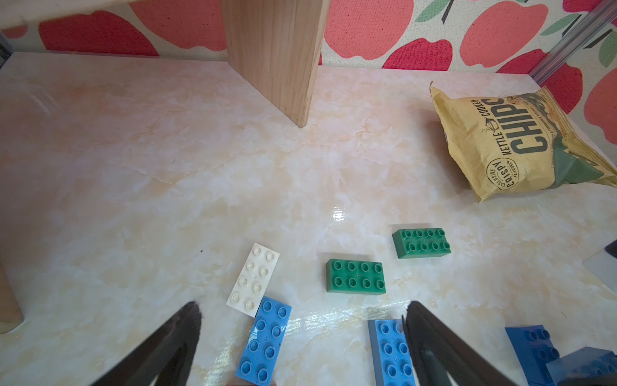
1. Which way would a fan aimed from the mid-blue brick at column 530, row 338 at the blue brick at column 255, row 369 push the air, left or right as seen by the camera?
Left
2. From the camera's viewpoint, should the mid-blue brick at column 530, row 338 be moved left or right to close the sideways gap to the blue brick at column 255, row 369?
Left
